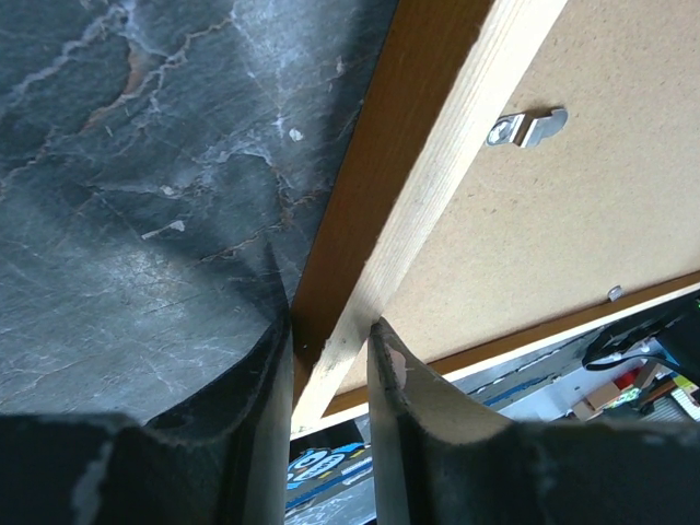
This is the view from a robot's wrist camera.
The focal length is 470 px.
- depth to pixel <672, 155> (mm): 166
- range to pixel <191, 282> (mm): 115
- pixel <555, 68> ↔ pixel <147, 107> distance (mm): 87
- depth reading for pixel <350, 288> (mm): 115
